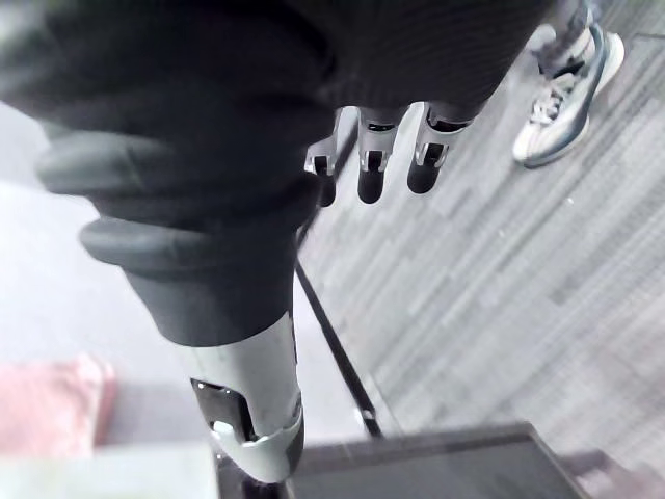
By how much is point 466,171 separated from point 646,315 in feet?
1.506

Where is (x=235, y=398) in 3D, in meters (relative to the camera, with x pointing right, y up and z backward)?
(-0.018, -0.029, -0.064)

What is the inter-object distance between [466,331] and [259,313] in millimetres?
742

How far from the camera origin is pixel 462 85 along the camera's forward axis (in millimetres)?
72

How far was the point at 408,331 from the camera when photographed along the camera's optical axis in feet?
2.725

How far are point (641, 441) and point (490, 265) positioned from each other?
0.367 meters

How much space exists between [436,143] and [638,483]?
0.640m

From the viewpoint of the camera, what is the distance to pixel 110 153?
4.3 cm

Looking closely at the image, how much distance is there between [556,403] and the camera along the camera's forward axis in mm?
548

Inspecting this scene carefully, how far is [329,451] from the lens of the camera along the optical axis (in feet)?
0.703

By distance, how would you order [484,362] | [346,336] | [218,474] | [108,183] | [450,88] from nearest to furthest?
[108,183], [450,88], [218,474], [484,362], [346,336]

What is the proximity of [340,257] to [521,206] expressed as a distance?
0.590 metres

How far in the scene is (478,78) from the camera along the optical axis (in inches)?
2.78

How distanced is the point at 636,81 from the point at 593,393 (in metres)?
0.549

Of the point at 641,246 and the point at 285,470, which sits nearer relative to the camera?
the point at 285,470

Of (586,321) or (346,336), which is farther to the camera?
(346,336)

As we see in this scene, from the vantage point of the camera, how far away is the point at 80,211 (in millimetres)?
875

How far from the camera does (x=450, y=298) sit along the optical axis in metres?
0.755

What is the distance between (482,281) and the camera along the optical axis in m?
0.699

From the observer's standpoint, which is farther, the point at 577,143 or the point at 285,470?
the point at 577,143

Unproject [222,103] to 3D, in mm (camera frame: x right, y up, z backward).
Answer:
(-13, 21, -42)

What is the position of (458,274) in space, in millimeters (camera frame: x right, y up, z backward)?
(321, -36, -748)

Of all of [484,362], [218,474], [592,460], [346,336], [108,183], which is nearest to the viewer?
[108,183]
